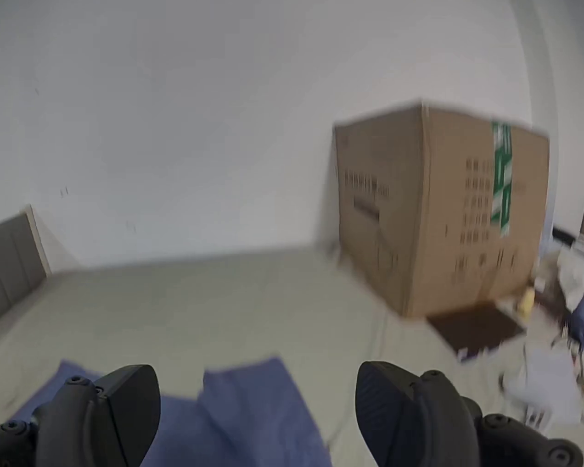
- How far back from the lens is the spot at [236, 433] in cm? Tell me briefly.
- 32.8cm.
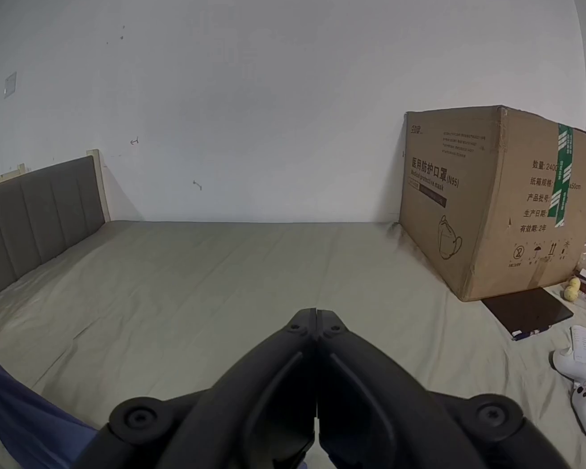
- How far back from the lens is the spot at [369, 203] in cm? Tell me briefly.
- 109.4cm.
